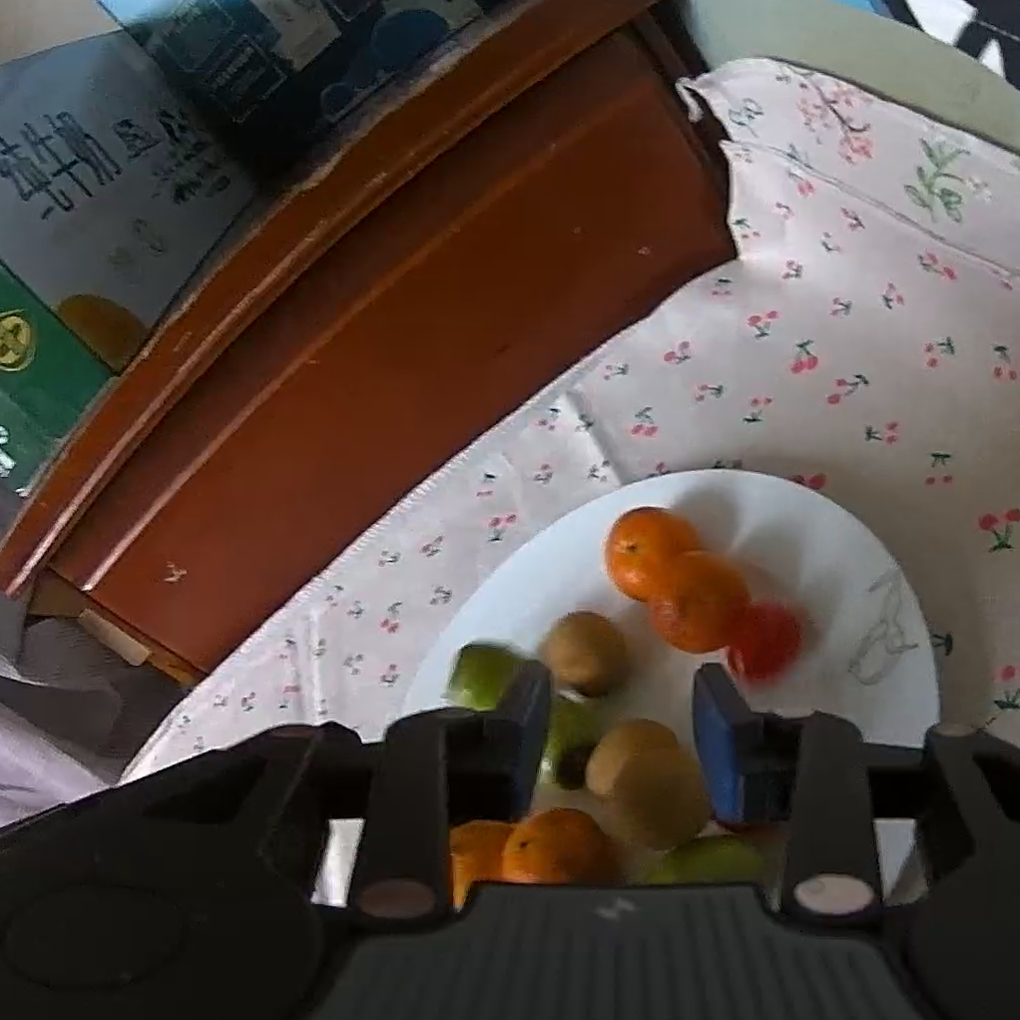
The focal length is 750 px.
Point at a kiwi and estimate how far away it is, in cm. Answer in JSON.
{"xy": [587, 652], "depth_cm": 24.4}
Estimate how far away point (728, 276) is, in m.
0.354
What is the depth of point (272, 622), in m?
0.412
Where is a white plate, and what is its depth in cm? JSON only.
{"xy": [864, 665], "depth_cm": 19.9}
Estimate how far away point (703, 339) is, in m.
0.346
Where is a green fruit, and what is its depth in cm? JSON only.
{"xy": [721, 858], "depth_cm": 17.1}
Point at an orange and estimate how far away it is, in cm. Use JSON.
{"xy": [643, 539], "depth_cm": 24.9}
